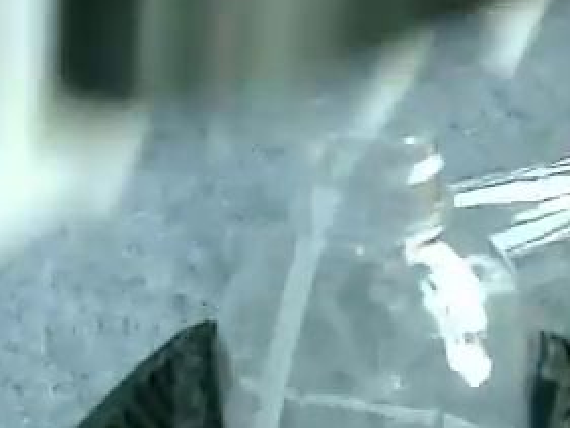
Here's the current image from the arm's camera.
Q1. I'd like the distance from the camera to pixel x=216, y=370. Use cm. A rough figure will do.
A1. 12 cm

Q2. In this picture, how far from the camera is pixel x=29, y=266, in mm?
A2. 276 mm

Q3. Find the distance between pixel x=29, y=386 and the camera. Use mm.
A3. 255 mm

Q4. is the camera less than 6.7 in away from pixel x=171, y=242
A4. nope

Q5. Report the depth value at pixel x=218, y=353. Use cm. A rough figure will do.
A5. 12 cm

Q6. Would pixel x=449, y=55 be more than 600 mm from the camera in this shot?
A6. nope

